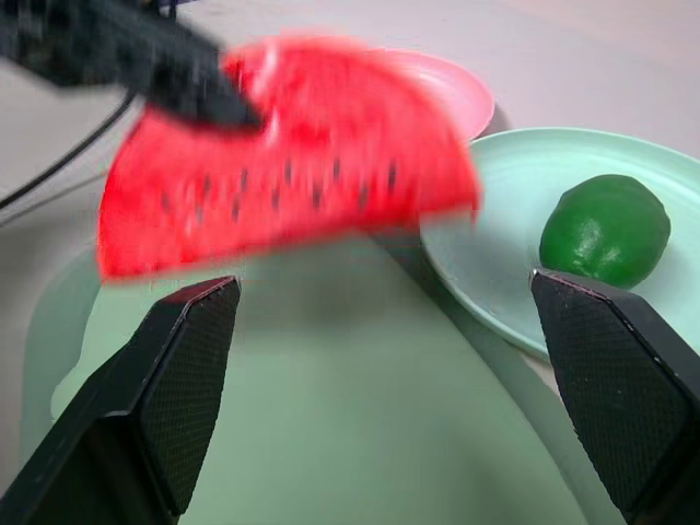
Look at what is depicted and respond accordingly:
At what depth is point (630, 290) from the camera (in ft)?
0.706

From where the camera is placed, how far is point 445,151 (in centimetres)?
15.3

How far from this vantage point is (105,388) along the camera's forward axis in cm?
6.0

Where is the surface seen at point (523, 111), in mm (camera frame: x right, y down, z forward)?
(146, -122, 349)

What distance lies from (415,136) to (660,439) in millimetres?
117

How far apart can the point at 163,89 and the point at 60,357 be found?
145 millimetres

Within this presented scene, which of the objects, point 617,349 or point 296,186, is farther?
point 296,186

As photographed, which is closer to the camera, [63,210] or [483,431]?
[483,431]

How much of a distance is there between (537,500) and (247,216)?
14.7 cm

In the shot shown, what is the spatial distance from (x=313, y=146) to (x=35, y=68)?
96 millimetres

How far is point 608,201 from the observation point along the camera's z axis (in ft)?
0.671

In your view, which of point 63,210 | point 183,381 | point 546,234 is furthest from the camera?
point 63,210

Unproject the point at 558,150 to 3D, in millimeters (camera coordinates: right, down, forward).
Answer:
(147, -76, 294)

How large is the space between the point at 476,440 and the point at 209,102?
0.168 metres

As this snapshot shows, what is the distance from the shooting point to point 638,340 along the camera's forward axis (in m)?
0.068

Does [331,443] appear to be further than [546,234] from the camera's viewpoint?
No

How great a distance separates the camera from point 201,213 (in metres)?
0.155

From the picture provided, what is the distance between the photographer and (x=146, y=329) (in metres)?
0.070

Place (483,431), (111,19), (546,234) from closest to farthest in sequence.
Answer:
(111,19)
(483,431)
(546,234)

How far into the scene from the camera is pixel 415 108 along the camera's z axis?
15.7 centimetres

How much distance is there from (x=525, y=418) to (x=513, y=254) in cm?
9.4

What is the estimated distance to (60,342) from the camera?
8.60 inches

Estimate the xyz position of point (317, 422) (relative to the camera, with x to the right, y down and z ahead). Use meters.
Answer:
(-0.011, 0.069, 0.183)
